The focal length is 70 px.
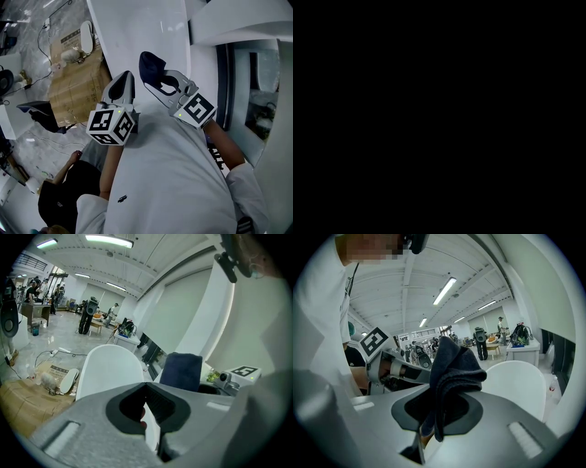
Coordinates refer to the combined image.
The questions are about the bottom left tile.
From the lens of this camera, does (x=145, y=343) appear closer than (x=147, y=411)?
No

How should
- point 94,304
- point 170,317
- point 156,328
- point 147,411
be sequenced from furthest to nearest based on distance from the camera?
point 94,304 → point 156,328 → point 170,317 → point 147,411

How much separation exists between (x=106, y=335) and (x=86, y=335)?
37.23 inches

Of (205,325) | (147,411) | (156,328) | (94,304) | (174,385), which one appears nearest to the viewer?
(174,385)

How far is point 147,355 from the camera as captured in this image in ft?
4.815

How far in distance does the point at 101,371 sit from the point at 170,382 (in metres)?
1.036

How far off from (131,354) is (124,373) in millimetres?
325

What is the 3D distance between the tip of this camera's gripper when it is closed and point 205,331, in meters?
0.516

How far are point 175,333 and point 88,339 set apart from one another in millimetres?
2593

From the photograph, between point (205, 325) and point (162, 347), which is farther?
point (162, 347)

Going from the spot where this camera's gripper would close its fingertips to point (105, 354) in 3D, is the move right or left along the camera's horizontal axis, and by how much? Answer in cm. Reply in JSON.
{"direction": "left", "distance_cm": 59.2}

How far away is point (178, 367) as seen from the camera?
0.335 feet

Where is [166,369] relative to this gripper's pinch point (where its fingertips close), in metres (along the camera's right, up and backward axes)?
(0.026, 0.019, -0.003)

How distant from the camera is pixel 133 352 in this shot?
1.451 m

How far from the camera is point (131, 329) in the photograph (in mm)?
1683

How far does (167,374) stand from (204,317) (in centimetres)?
57.9

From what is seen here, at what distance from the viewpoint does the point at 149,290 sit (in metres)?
2.664

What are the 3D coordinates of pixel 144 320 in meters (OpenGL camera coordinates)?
(-0.052, 0.832, -1.915)

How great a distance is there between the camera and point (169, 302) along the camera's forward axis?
1213 millimetres

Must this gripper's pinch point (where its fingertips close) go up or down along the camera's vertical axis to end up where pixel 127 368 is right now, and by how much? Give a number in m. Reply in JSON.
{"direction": "down", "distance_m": 0.237}

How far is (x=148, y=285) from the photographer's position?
2415mm

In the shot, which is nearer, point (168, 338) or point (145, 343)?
point (168, 338)

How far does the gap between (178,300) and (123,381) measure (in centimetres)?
161.0

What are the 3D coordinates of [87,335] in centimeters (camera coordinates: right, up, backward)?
(-223.1, 55.3, -214.6)

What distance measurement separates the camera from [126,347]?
134.1 cm

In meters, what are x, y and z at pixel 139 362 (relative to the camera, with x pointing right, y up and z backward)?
(-0.110, -0.198, -1.033)

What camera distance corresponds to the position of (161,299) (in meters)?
1.599
